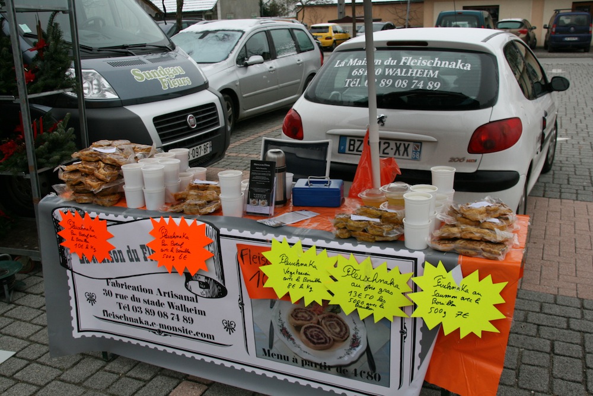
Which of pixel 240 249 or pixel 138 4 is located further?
pixel 138 4

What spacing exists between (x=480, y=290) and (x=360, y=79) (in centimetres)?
251

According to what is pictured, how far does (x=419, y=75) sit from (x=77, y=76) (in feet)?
8.29

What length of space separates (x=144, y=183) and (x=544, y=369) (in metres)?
2.30

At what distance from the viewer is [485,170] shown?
3.69 meters

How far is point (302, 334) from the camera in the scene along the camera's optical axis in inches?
96.9

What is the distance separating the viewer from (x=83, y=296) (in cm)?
300

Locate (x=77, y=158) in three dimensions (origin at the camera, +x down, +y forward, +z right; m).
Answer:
(-0.22, 3.11, -1.24)

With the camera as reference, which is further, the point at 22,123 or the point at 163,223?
the point at 22,123

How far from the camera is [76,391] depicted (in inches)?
112

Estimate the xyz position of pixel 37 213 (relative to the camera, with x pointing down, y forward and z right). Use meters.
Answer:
(0.10, 3.54, -1.68)

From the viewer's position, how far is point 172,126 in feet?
17.3

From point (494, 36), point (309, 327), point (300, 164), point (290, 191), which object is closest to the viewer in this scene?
point (309, 327)

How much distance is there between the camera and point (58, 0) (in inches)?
193

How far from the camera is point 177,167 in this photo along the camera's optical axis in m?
2.87

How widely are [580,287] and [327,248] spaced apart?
238 centimetres

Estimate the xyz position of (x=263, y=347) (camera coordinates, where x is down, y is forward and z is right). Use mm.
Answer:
(706, 2578, -155)

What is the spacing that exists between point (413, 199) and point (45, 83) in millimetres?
2787

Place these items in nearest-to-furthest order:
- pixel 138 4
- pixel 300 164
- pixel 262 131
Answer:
pixel 300 164 → pixel 138 4 → pixel 262 131

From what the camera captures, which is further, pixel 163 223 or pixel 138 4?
pixel 138 4

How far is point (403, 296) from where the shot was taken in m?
2.19

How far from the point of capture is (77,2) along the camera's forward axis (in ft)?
17.8

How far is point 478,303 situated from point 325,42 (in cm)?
2973
